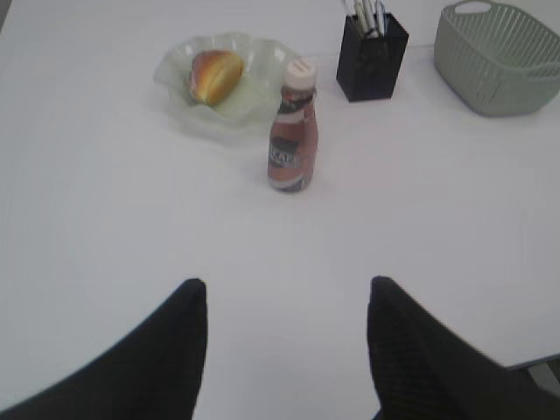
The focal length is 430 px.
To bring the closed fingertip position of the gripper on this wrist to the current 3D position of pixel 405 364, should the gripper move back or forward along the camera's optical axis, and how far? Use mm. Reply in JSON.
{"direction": "back", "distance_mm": 30}

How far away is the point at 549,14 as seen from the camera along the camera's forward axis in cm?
88.5

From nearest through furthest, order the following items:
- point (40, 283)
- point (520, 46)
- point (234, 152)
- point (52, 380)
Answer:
1. point (52, 380)
2. point (40, 283)
3. point (234, 152)
4. point (520, 46)

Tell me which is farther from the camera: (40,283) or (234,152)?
(234,152)

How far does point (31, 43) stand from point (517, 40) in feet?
2.464

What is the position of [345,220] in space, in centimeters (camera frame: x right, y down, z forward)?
(7.4, 2.8, 48.7)

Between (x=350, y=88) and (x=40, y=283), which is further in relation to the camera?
(x=350, y=88)

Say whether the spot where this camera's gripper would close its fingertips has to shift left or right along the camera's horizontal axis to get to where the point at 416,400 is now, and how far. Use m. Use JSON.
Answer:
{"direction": "right", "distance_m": 0.024}

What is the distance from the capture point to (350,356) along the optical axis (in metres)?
0.382

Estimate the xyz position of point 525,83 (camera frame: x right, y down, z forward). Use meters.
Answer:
(0.322, -0.147, 0.571)

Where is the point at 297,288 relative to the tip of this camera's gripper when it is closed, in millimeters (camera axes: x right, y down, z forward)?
(15, 59, 303)

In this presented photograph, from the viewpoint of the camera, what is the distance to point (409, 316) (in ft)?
0.310

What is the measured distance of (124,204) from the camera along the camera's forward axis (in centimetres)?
47.8

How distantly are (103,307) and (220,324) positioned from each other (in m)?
0.108

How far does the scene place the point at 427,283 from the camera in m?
0.439

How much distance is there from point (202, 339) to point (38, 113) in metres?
0.564

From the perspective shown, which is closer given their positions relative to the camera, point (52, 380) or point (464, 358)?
point (464, 358)

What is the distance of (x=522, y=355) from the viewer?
0.394 m

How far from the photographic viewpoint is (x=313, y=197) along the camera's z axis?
0.506m

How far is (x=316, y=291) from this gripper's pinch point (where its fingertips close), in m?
0.309

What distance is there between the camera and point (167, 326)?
0.297 feet

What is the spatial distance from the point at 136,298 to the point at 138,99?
31.3 cm

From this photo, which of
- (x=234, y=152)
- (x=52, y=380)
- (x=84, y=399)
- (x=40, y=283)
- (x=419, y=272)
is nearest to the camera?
(x=84, y=399)

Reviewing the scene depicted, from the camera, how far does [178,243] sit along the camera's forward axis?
1.468 ft

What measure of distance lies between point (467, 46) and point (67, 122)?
1.792ft

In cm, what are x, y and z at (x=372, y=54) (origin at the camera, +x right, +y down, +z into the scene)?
(12.5, -19.1, 58.6)

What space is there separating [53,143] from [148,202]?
0.157m
